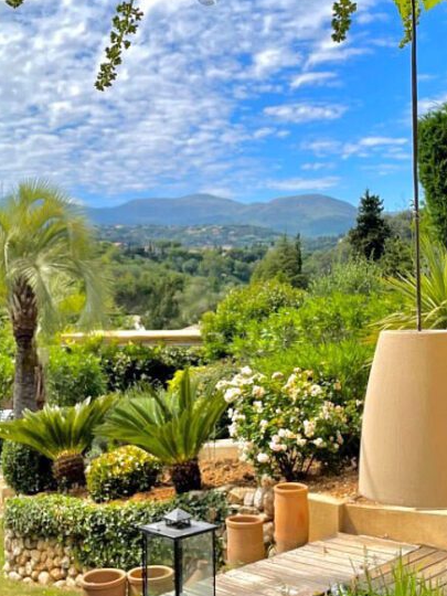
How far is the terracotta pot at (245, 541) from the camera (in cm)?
606.6
